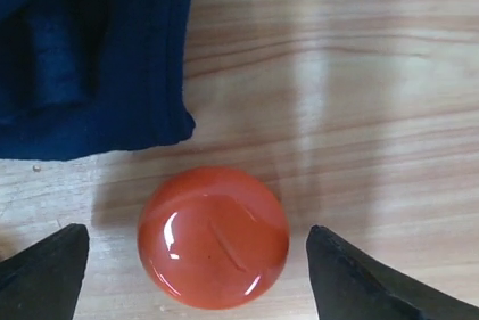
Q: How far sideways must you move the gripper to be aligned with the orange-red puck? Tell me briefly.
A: The off-center distance of the orange-red puck from the gripper centerline is 0.6 cm right.
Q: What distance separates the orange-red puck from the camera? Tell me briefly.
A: From where the picture was taken, the orange-red puck is about 13.3 cm away.
